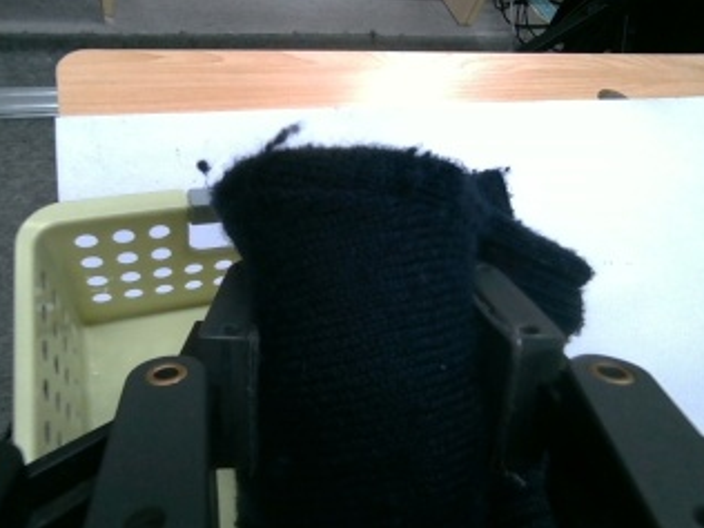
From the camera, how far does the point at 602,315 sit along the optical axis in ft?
1.165

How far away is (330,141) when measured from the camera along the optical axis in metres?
0.366

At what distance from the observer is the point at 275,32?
1.395 meters

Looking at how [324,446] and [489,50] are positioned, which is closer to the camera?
[324,446]

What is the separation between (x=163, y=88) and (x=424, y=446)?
375 mm

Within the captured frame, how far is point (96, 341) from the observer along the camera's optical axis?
0.241 meters

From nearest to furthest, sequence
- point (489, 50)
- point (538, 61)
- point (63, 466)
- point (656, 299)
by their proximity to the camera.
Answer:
point (63, 466)
point (656, 299)
point (538, 61)
point (489, 50)

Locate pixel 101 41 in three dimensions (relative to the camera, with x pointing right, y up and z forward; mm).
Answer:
(-645, 574, 1187)

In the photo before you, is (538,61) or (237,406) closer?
(237,406)

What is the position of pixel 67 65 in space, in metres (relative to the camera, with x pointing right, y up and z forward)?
(-0.221, 0.154, 0.356)

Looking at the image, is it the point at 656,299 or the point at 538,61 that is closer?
the point at 656,299

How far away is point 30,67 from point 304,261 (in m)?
1.342

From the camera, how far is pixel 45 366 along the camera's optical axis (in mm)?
168

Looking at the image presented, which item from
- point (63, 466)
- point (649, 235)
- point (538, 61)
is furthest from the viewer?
point (538, 61)

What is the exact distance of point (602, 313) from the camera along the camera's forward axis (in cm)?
35.6

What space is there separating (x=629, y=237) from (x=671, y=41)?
1.283m

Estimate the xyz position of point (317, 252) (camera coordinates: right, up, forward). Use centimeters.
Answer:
(-0.6, 0.2, 8.0)

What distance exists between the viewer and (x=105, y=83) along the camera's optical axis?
14.05 inches

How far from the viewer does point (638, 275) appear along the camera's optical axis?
387 mm

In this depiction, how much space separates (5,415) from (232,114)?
2.365 ft

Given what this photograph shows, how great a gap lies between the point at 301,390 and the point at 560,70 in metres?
0.578

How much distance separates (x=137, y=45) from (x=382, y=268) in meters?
1.391

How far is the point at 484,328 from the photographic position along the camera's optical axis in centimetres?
8.4
